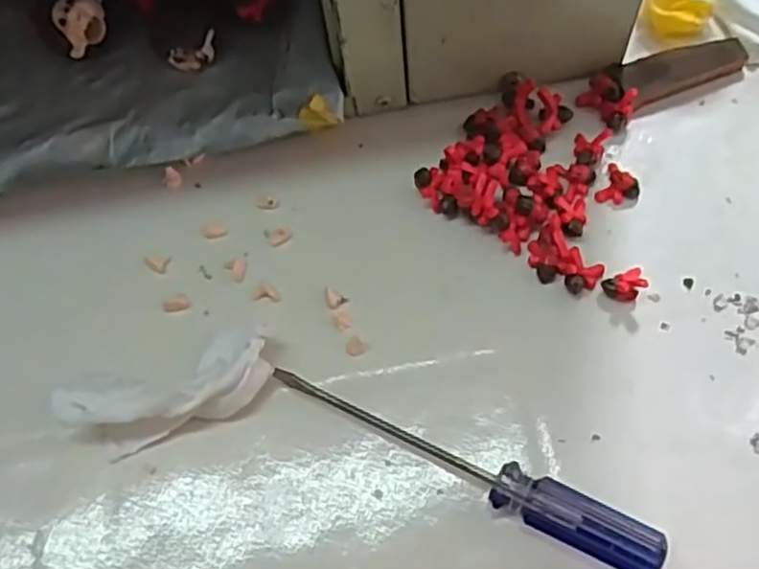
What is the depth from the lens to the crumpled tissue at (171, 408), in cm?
23.7
